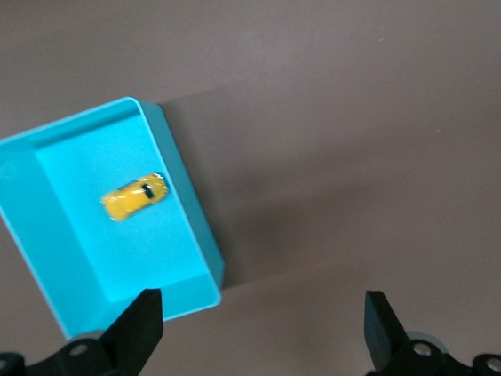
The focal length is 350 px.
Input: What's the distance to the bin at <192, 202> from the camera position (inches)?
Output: 21.1
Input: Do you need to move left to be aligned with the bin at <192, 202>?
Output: yes
